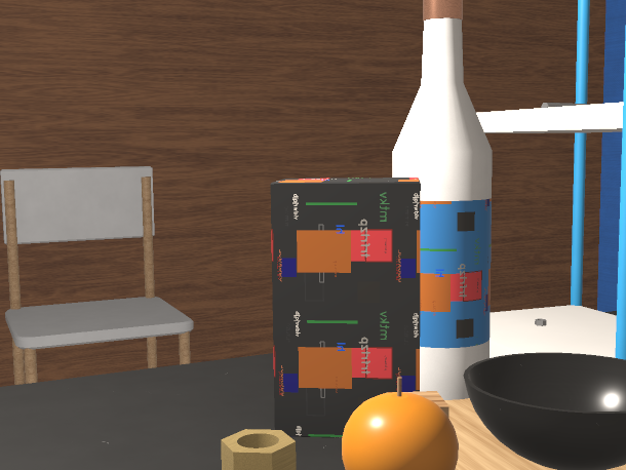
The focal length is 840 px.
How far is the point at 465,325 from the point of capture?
62.5 cm

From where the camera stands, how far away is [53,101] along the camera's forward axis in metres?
2.577

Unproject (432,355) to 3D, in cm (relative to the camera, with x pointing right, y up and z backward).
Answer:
(9.0, -9.0, -62.7)

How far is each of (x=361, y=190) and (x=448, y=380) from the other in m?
0.182

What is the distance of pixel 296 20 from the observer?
2872 mm

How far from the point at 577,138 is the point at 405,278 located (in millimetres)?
425

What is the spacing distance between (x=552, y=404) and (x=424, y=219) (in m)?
0.159

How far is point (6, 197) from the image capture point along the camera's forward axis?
2311 millimetres

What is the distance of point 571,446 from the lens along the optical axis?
1.508ft

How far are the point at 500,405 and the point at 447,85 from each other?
0.841 ft

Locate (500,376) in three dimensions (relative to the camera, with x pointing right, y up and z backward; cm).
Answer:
(12.6, -9.5, -56.2)

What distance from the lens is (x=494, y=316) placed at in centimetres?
84.3

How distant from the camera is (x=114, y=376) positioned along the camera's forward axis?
708mm

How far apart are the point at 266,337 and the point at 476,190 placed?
2.370m

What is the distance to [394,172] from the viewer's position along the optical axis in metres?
0.641

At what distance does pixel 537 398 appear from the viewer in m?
0.565

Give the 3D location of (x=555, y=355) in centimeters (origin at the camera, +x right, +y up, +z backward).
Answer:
(16.7, -8.3, -57.3)

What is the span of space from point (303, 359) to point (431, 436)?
0.139 m
